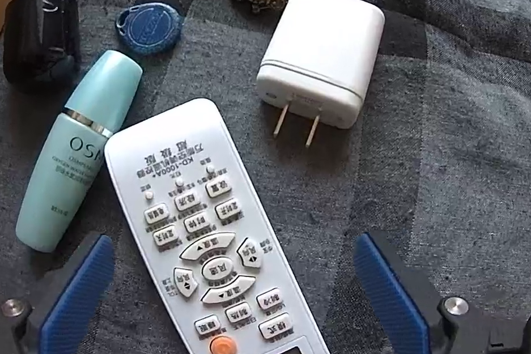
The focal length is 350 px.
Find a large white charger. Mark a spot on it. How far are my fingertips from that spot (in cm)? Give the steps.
Where the fingertips would meet: pixel (240, 235), depth: about 12.9 cm
Large white charger: pixel (320, 56), depth: about 12.5 cm
Forward = object depth - fingertip depth = 12.5 - 12.9 = -0.4 cm
Right of the fingertips: about 3.0 cm
Down from the fingertips: about -6.8 cm
Distance = sqrt(forward^2 + right^2 + down^2) = sqrt((-0.4)^2 + 3.0^2 + (-6.8)^2) = 7.4 cm
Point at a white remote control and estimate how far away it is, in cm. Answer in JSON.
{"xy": [221, 257], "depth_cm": 11.5}
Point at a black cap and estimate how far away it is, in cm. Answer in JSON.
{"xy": [40, 42], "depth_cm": 12.5}
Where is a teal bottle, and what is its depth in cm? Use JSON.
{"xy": [80, 150], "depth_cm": 12.3}
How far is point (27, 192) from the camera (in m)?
0.12
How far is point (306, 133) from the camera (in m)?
0.14
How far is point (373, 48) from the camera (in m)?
0.13
